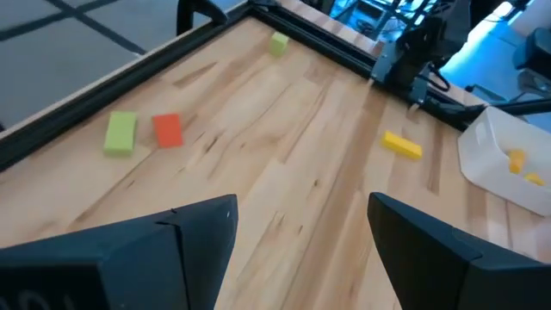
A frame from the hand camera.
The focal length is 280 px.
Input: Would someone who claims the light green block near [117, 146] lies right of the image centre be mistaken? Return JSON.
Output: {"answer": "yes"}
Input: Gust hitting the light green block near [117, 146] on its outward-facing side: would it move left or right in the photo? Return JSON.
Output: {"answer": "right"}
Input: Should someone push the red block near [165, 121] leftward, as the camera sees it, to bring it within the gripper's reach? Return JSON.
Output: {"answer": "no"}
